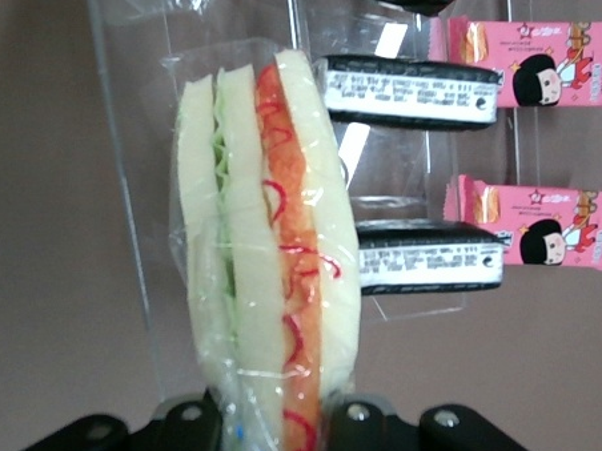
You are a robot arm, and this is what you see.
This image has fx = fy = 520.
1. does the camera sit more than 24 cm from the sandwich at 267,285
No
